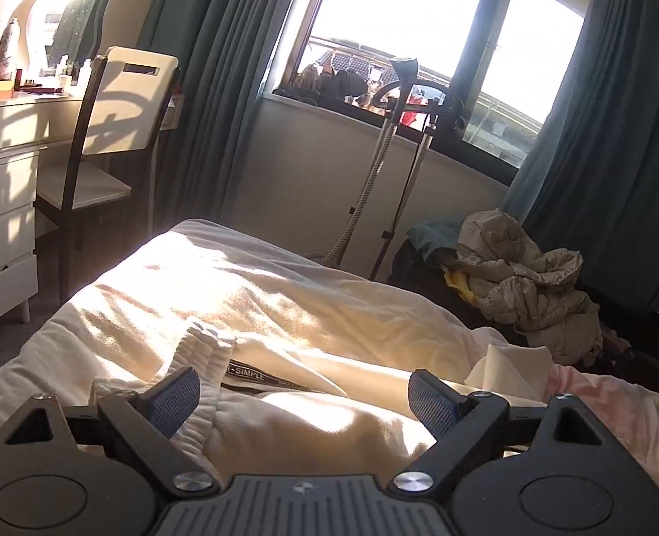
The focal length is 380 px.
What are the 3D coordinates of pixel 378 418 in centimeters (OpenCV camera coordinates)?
(3.3, 9.7, 22.9)

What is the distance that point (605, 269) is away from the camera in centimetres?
151.6

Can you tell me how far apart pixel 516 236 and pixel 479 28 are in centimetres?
99.2

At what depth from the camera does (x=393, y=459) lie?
0.216m

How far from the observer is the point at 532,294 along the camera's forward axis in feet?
3.780

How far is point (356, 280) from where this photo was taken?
564 mm

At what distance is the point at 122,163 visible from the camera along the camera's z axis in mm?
1522

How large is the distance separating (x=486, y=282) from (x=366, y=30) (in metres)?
1.304

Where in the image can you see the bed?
[633,399]

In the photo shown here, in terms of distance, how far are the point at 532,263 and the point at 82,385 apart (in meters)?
1.435

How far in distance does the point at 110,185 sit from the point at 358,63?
1267 mm

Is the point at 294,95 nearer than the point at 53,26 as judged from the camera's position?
No

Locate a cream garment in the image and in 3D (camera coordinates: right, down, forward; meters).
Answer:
[257,349], at (-0.054, 0.060, 0.272)

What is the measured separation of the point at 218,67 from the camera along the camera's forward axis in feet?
4.776

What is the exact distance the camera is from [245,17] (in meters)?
1.350

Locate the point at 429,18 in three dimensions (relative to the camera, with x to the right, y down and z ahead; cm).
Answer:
(50.4, -120.9, 148.2)

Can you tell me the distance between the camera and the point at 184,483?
0.186 ft

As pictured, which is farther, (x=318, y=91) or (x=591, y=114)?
(x=318, y=91)

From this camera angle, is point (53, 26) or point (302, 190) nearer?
point (53, 26)
